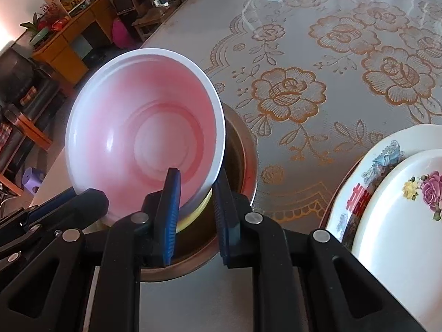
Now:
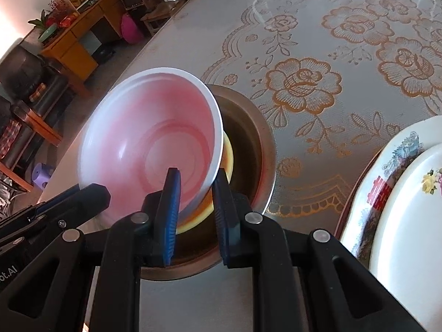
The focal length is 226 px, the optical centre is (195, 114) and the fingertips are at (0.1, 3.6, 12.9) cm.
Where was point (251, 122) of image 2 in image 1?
[235, 131]
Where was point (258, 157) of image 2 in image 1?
[241, 166]
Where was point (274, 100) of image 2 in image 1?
[259, 109]
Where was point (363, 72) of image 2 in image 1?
[348, 81]
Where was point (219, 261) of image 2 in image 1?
[207, 262]
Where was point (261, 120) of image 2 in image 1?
[244, 129]
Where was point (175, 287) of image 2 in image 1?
[169, 287]
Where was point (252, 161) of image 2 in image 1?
[235, 169]
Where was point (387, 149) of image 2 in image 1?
[367, 158]
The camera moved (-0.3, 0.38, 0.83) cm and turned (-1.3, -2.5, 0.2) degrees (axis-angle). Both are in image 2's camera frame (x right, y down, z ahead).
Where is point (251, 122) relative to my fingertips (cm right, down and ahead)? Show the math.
Same point in image 1: (235, 131)
Lens distortion: small
Corrected for the turn = (235, 131) rotated by (1.3, 2.5, -0.2) degrees = (245, 126)
Shift in x = 245 - 251 = -6 px, too small to triangulate
Depth: about 16.7 cm
Right of the camera: about 4.3 cm
Down from the camera: about 0.6 cm
From the fingertips = (right, down, depth) - fingertips = (4.3, 0.6, 16.7) - (0.1, 3.6, 12.9) = (4.2, -3.0, 3.8) cm
Between the fingers? no
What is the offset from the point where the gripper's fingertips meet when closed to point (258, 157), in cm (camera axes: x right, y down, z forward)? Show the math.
Same point in image 1: (241, 166)
Lens distortion: small
Corrected for the turn = (241, 166) rotated by (1.3, 2.5, -0.2) degrees = (251, 161)
Shift in x = 251 - 258 = -7 px, too small to triangulate
Depth: about 15.2 cm
Right of the camera: about 4.4 cm
Down from the camera: about 3.0 cm
From the fingertips = (right, down, depth) - fingertips = (4.4, 3.0, 15.2) - (0.1, 3.6, 12.9) = (4.3, -0.6, 2.3) cm
Between the fingers? no
